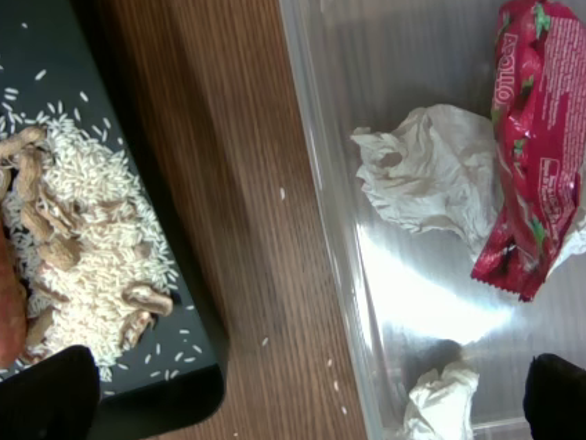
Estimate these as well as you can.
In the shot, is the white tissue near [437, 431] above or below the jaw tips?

In the shot, the white tissue near [437, 431] is below the jaw tips.

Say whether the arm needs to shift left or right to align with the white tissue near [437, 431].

Looks like right.

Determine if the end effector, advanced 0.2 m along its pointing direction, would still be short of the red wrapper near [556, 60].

No

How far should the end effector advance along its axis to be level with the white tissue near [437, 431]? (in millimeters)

About 93 mm.

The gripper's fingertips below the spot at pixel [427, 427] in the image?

No.

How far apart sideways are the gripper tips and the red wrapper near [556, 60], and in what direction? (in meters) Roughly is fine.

That's 0.11 m right.

